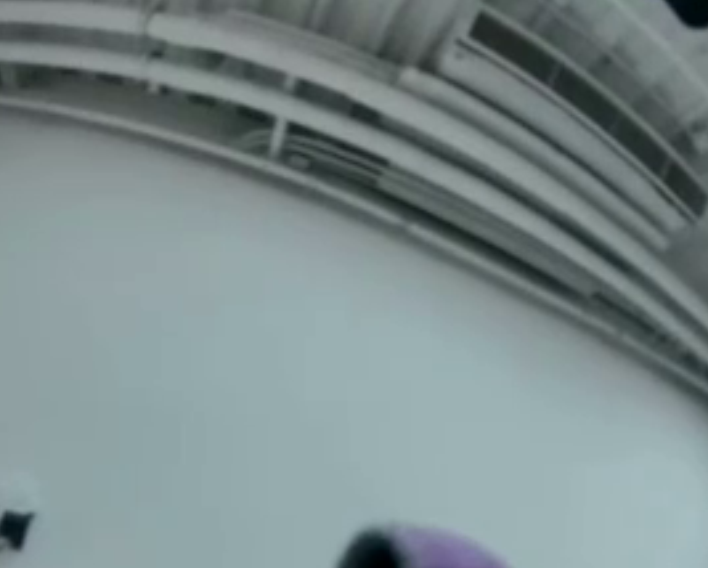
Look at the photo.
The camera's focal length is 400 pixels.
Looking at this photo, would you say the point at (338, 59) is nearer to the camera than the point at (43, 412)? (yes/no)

no

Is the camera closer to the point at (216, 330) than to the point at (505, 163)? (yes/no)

yes

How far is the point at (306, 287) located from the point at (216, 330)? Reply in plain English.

Roughly 0.36 metres in a straight line.

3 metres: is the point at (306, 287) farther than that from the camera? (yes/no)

no

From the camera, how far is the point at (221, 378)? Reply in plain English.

1.11 metres.

